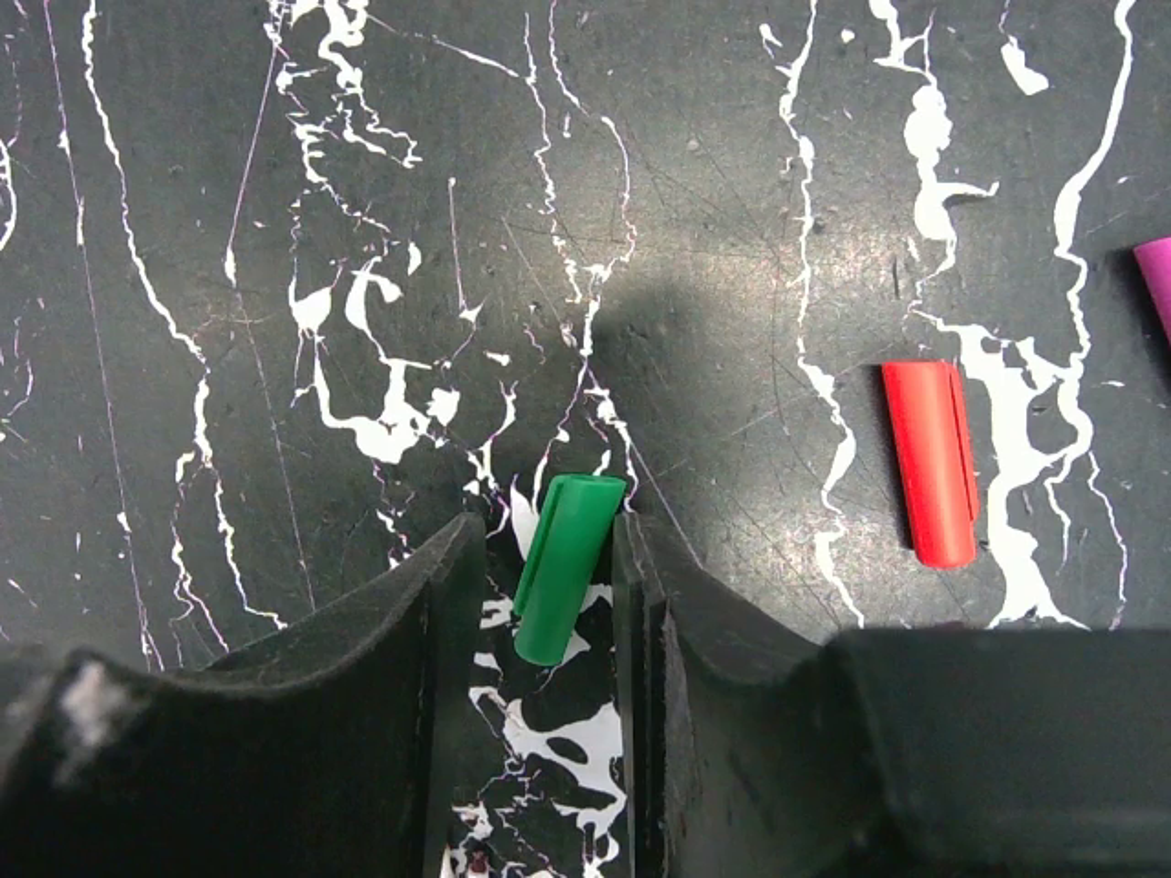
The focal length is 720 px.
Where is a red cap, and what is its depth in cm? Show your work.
Position in the image: (924, 394)
Endpoints: (919, 361), (953, 565)
Size in pixels = sqrt((953 - 919)^2 + (565 - 361)^2) = 207 px
True size: about 4.1 cm
Depth = focal length * true size / size in pixels = 720 * 4.1 / 207 = 14.3 cm
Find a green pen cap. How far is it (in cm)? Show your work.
Position in the image: (579, 511)
Endpoints: (523, 660), (592, 476)
Size in pixels = sqrt((592 - 523)^2 + (660 - 476)^2) = 197 px
True size: about 4.1 cm
Depth = focal length * true size / size in pixels = 720 * 4.1 / 197 = 15.0 cm
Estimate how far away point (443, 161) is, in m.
0.14
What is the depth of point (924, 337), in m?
0.14
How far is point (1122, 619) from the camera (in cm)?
14.9
